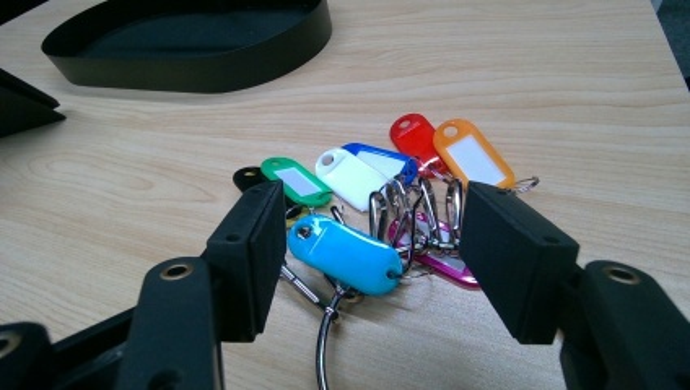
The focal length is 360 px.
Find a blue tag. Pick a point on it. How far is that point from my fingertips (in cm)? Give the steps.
Where the fingertips would meet: at (372, 215), depth ≈ 11.2 cm
Blue tag: at (345, 254), depth ≈ 13.8 cm
Forward = object depth − fingertip depth = 13.8 − 11.2 = 2.6 cm
Right of the fingertips ≈ -0.8 cm
Down from the fingertips ≈ 1.7 cm
Straight-line distance = √(forward² + right² + down²) = √(2.6² + (-0.8)² + 1.7²) = 3.2 cm
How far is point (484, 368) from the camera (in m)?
0.119
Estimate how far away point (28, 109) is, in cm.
27.1
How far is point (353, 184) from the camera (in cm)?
17.6
